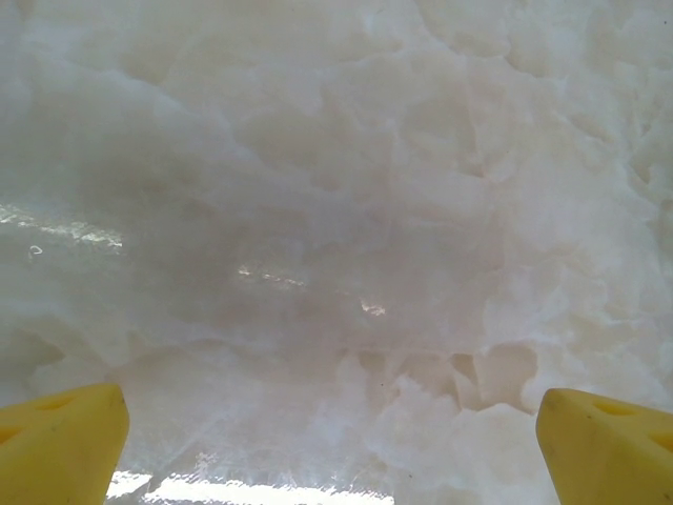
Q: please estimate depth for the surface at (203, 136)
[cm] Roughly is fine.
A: Estimated at 12 cm.
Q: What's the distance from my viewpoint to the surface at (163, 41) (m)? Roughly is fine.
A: 0.11 m, roughly.
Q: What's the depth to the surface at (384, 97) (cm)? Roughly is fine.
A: Looks like 13 cm.
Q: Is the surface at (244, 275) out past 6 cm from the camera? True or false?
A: True
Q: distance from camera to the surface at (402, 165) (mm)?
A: Its depth is about 138 mm.
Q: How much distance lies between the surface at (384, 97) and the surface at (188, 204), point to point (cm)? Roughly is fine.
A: My estimate is 7 cm.
